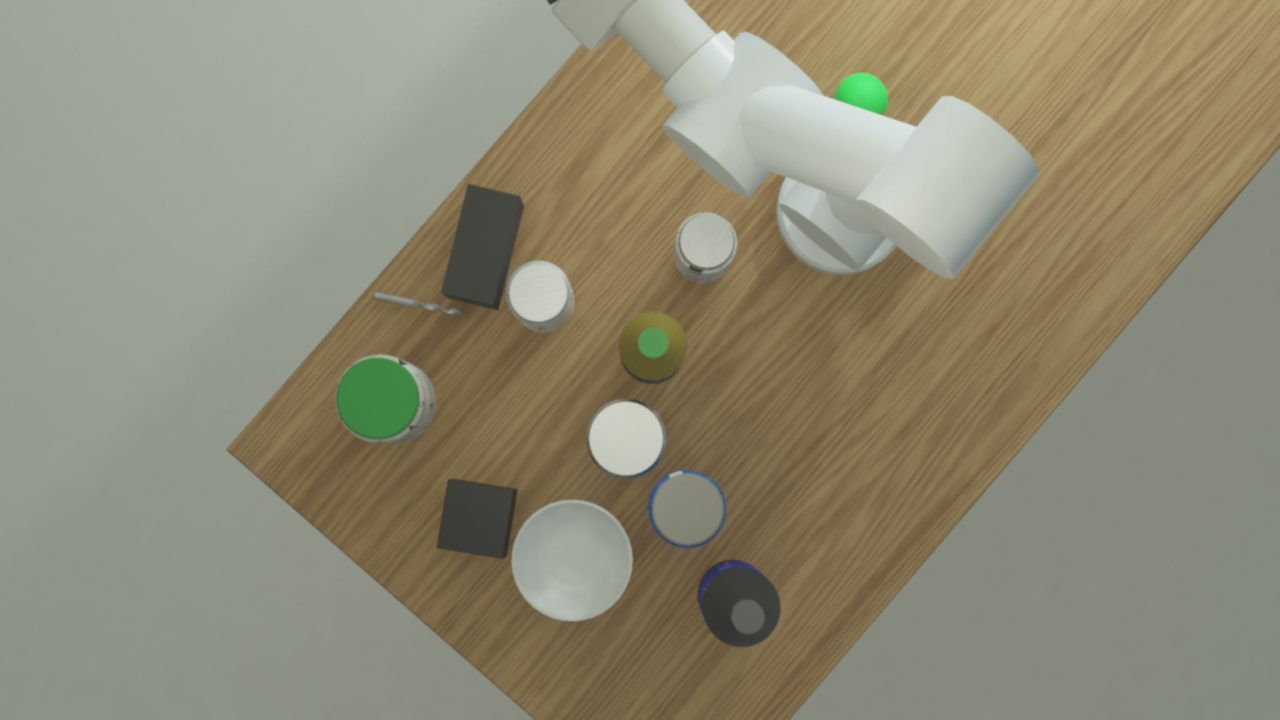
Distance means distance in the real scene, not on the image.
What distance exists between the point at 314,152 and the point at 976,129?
4.450 feet

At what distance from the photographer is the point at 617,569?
6.944ft

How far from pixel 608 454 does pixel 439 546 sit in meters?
0.20

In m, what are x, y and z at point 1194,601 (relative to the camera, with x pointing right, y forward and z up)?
(0.764, 2.750, -0.333)

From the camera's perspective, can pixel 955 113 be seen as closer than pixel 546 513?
Yes

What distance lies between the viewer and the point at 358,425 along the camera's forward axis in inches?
78.33

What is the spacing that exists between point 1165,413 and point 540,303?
111.8 cm

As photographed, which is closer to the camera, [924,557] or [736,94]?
[736,94]

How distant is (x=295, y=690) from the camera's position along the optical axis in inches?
108.01

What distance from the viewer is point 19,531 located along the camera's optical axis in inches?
108.44

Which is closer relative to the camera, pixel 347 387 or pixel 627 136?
pixel 347 387

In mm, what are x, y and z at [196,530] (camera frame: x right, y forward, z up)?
(-612, 2755, -235)

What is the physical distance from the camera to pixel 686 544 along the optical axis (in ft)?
6.55

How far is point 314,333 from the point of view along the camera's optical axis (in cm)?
276.8

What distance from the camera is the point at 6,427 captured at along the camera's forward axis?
2.76 m

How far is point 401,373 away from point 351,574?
0.83 metres

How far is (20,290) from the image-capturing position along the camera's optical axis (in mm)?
2771

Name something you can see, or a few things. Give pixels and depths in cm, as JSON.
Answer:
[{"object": "jar", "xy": [704, 247], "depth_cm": 201.5}, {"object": "bottle", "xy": [738, 603], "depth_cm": 183.6}]
